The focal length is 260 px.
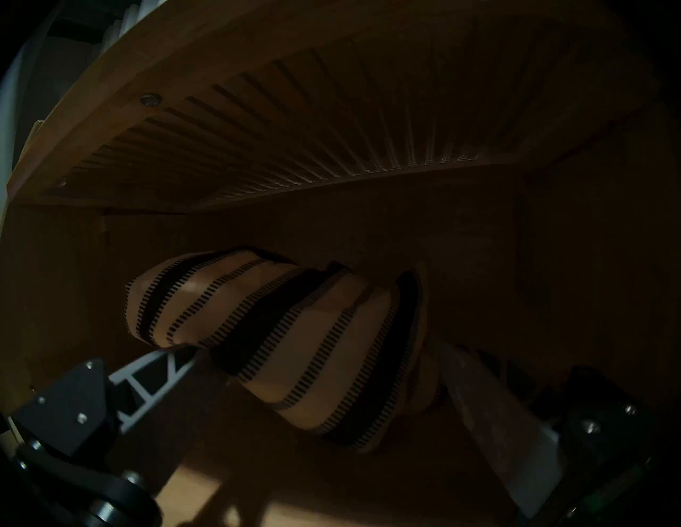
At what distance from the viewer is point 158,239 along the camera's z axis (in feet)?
0.90

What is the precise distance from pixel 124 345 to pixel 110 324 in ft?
0.09

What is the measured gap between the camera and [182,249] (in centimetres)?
30.6

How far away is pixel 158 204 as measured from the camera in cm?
25.6

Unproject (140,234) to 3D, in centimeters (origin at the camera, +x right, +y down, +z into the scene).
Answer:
(-20.8, -2.8, 25.3)

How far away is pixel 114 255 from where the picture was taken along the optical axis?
22.5 centimetres

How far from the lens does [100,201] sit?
19.4 centimetres

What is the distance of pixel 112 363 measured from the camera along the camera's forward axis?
0.21m

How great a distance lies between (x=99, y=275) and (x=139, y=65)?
22.8cm

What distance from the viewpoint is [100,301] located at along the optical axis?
0.21 m

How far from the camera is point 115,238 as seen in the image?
0.740ft

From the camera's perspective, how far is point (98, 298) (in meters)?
0.21

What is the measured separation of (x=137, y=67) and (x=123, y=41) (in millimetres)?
11

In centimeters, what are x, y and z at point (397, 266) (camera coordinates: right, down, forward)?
(7.5, 0.6, 31.9)

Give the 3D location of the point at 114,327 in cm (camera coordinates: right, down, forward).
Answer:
(-21.6, 6.4, 22.0)
